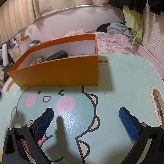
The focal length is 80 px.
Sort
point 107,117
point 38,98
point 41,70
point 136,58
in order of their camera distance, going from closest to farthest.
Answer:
point 107,117
point 41,70
point 38,98
point 136,58

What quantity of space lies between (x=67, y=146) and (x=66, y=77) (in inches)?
4.49

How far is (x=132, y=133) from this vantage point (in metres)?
0.058

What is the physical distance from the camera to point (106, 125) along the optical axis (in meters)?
0.095

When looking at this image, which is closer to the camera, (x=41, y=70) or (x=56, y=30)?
(x=41, y=70)

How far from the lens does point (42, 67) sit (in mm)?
120

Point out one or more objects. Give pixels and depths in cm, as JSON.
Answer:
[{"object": "mint cartoon table", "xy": [117, 88], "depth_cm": 13.5}, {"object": "orange box", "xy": [59, 73], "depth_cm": 12.9}, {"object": "black case", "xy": [57, 56], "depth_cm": 20.1}, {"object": "pink bed", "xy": [111, 40], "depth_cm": 74.3}]

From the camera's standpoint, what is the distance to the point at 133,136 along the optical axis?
55 mm

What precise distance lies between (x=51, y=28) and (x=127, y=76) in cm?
157.0

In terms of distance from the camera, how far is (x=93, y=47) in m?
0.199

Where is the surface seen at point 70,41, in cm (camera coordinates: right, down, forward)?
(-3.4, -11.2, 19.2)

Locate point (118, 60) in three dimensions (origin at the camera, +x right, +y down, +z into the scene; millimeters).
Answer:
(102, -61, 193)

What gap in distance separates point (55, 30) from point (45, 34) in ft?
0.798

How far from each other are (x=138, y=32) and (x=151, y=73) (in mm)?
812

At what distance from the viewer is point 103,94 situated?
131 mm

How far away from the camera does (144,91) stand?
0.382 ft

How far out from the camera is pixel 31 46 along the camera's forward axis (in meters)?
1.213

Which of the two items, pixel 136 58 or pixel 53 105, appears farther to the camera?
pixel 136 58
